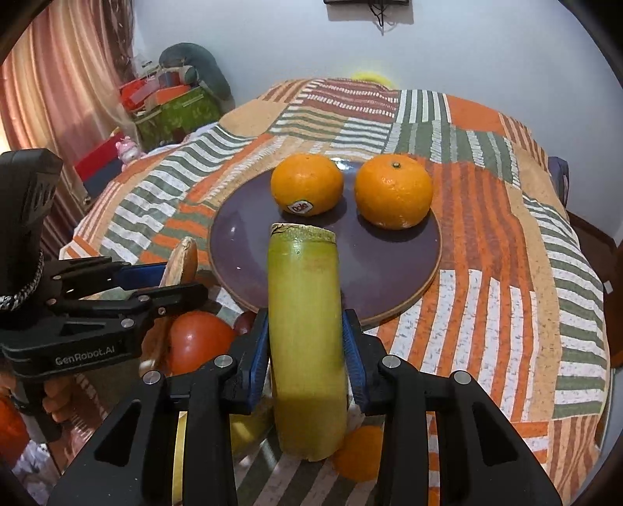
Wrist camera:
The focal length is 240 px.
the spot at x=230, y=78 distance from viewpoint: 1161 mm
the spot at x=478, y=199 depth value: 214 mm
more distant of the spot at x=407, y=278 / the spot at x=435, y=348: The spot at x=407, y=278
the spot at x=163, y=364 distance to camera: 127 mm
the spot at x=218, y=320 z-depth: 132 mm
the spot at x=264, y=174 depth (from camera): 243 mm
